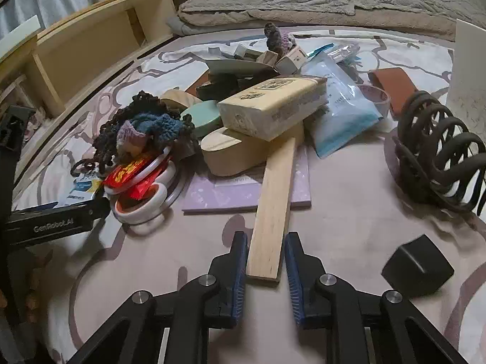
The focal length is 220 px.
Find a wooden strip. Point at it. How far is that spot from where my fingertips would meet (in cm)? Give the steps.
Where the fingertips would meet: at (268, 242), depth ≈ 12.9 cm
Wooden strip: at (274, 200), depth ≈ 12.9 cm
Ahead = object depth − fingertip depth = 12.9 − 12.9 = 0.0 cm
Right of the fingertips ≈ 0.3 cm
Down from the fingertips ≈ -2.6 cm
Straight-line distance = √(ahead² + right² + down²) = √(0.0² + 0.3² + (-2.6)²) = 2.6 cm
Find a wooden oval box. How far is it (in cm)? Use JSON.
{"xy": [236, 150], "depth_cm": 15.2}
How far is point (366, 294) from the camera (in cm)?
7.3
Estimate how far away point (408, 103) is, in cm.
12.4
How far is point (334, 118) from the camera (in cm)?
16.4
